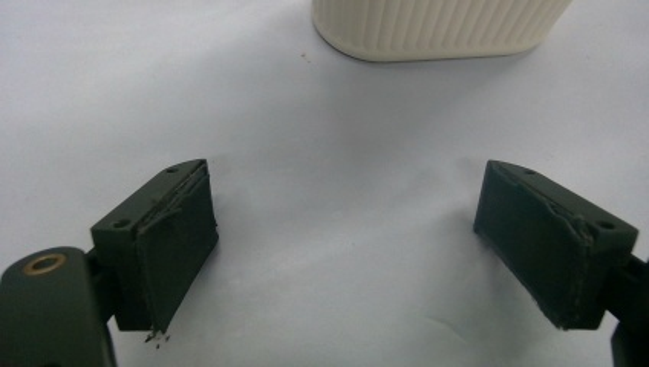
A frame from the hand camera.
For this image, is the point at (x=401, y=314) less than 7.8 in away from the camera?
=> Yes
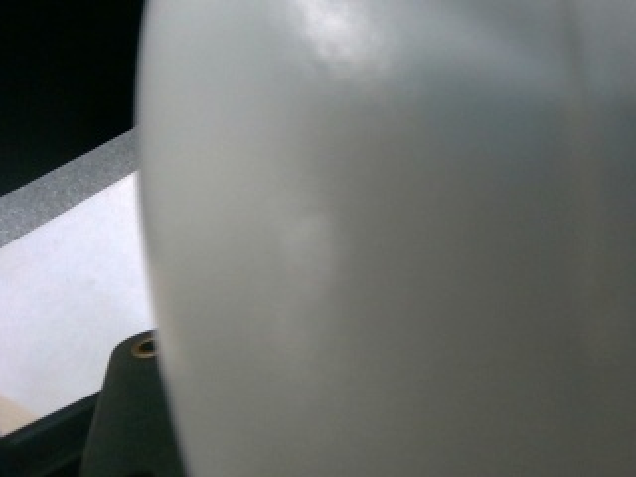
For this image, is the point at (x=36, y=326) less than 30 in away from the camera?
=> Yes
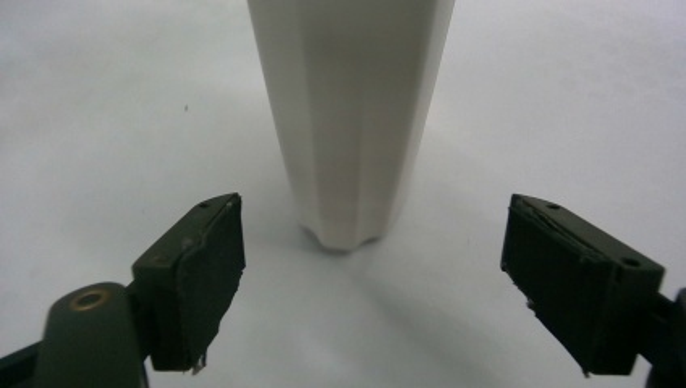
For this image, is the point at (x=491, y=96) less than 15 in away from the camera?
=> Yes
